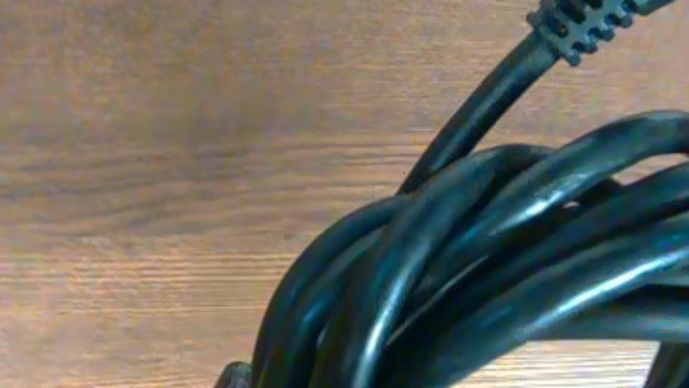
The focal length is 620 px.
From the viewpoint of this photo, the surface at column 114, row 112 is 242 millimetres away.
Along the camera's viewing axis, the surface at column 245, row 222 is 247 millimetres out.
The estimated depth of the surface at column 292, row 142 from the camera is 258 millimetres.
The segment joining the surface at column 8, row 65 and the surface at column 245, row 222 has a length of 112 millimetres.
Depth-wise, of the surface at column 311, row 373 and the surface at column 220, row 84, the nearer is the surface at column 311, row 373.
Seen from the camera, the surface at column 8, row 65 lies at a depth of 235 millimetres.
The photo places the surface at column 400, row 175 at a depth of 267 millimetres.
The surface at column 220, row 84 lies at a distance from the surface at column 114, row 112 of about 44 millimetres.
